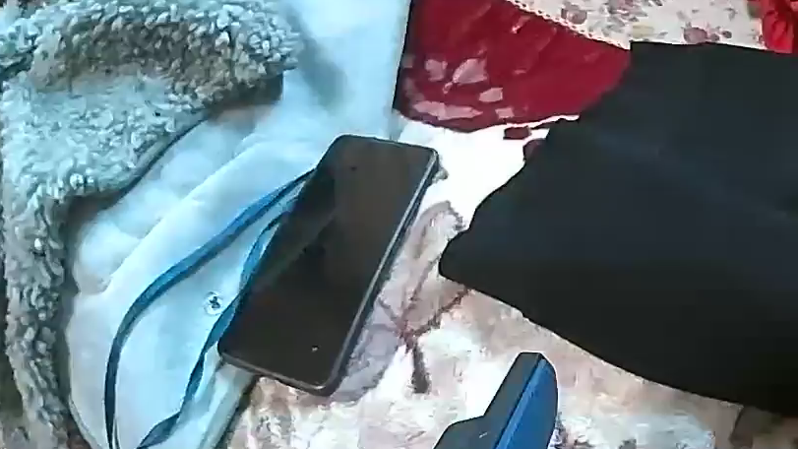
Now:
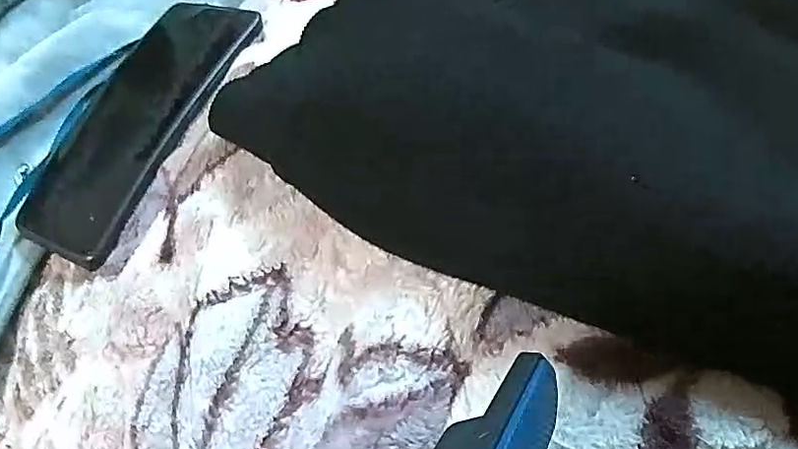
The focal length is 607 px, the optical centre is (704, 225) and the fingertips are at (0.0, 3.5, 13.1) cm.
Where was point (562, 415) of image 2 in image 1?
out of view
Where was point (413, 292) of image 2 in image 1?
[685, 411]
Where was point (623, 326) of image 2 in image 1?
out of view
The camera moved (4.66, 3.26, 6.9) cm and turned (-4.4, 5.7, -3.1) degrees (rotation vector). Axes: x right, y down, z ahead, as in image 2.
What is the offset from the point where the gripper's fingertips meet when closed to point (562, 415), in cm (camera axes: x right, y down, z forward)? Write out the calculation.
Match in image 1: out of view, so can't triangulate
Depth by eye ≈ 14.3 cm
Right of the camera ≈ -3.5 cm
Down from the camera ≈ 4.7 cm
Offset = (right, down, depth) - fingertips = (-3.5, 4.7, 14.3) - (0.0, 3.5, 13.1) = (-3.5, 1.2, 1.2) cm
If I closed now, would that point be between the fingertips? maybe
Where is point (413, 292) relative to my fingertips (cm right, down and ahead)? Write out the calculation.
Match in image 1: (685, 411)
Lens distortion: too large to triangulate
Depth by eye ≈ 15.4 cm
Right of the camera ≈ -8.1 cm
Down from the camera ≈ 1.9 cm
Offset = (right, down, depth) - fingertips = (-8.1, 1.9, 15.4) - (0.0, 3.5, 13.1) = (-8.1, -1.6, 2.3) cm
If I closed now, would that point be between the fingertips? no
